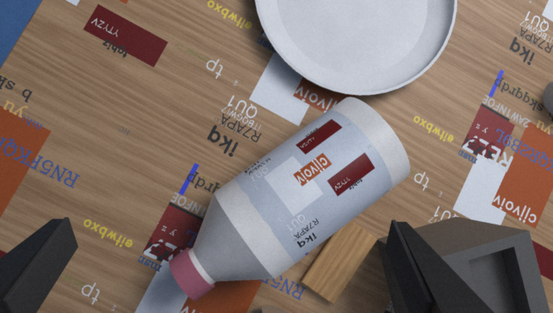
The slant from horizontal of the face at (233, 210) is 35 deg.
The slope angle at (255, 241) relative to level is 1 deg.
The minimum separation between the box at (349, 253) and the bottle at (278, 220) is 13 mm.
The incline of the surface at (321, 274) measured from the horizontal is 0 deg.
